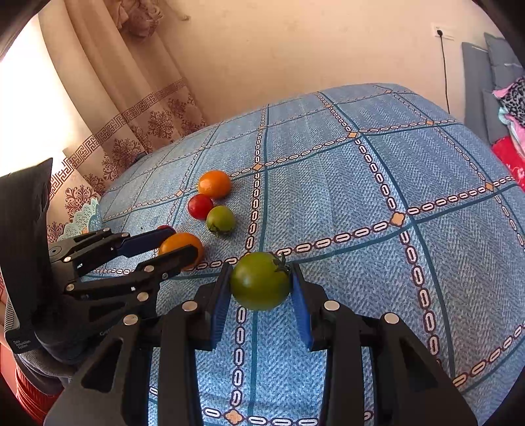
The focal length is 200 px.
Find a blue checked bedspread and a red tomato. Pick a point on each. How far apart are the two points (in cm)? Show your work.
Blue checked bedspread: at (394, 209), depth ≈ 13.6 cm
Red tomato: at (199, 204), depth ≈ 21.1 cm
Difference across the image ≈ 17.3 cm
Depth difference = 21.1 - 13.6 = 7.5 cm
Total distance = √(difference across the image² + depth difference²) = √(17.3² + 7.5²) = 18.9 cm
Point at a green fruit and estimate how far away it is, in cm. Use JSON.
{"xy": [259, 280], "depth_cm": 10.0}
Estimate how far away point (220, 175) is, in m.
0.224
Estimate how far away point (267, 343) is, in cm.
11.5
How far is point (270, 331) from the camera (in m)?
0.120
